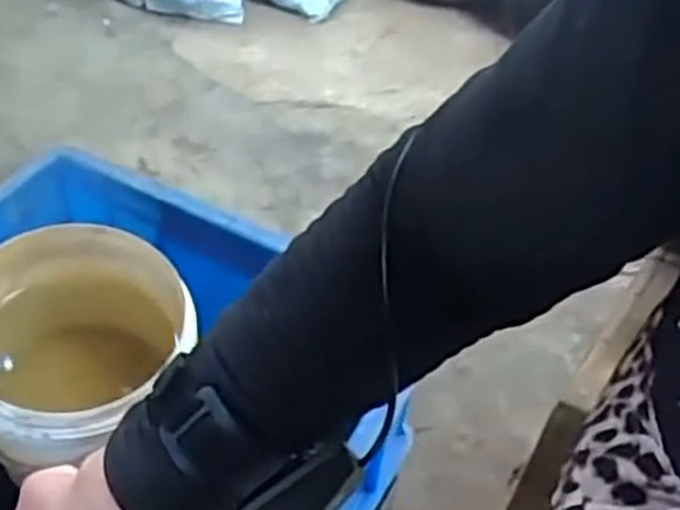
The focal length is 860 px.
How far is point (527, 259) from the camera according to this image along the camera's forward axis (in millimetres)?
352

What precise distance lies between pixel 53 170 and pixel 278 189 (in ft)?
4.00

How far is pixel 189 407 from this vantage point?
383 mm

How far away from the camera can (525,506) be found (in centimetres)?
111.3

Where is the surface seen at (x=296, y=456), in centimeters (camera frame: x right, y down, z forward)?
(-2.2, 9.2, 39.9)

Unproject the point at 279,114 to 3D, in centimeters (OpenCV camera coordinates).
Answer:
(-15.9, -35.8, 216.3)

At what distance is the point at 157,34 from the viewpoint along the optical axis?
7.559ft

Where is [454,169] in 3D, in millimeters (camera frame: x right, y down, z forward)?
(41, -33, 330)

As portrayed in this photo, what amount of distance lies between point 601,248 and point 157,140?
1.69 meters

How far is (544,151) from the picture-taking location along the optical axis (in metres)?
0.31

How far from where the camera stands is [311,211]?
1.84 meters

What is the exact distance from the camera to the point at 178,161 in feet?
6.34

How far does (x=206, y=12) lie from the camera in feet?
7.94

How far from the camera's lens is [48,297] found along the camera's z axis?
2.044 feet
